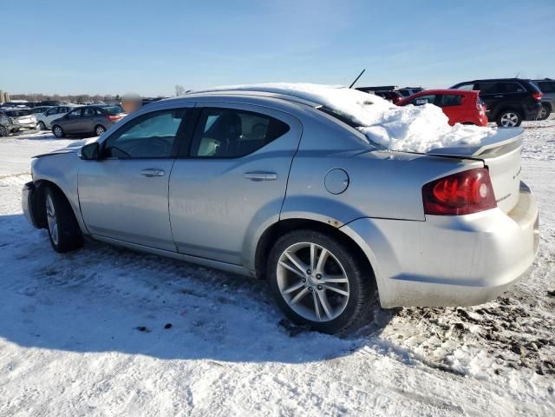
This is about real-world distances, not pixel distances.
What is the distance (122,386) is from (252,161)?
163cm

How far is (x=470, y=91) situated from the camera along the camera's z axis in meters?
12.5

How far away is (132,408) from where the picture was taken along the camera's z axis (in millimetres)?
2246

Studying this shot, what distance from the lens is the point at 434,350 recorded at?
2.66 metres

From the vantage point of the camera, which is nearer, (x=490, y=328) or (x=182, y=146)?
(x=490, y=328)

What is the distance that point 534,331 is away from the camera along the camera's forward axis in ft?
9.21

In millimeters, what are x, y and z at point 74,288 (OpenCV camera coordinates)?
(-1750, 690, 3666)

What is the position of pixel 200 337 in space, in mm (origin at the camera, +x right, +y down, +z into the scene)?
(-519, 871, 2881)

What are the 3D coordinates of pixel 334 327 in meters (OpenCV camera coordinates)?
(0.38, 0.80, 2.85)

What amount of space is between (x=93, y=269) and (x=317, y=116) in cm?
262

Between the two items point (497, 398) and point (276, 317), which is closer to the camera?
point (497, 398)

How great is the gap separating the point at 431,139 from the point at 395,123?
257 millimetres

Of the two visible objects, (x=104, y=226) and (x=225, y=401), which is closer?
(x=225, y=401)

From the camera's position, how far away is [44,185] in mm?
4539

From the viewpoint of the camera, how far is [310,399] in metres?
2.28

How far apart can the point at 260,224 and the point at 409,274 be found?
1054mm

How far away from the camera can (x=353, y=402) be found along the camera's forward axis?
2.24 m

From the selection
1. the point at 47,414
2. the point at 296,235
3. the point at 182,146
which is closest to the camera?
the point at 47,414

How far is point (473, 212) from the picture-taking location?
238cm

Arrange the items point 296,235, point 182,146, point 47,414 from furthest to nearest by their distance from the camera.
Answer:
1. point 182,146
2. point 296,235
3. point 47,414

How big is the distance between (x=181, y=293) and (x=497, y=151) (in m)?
2.55

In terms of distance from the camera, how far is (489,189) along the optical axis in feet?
8.05

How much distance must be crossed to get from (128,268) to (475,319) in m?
3.00
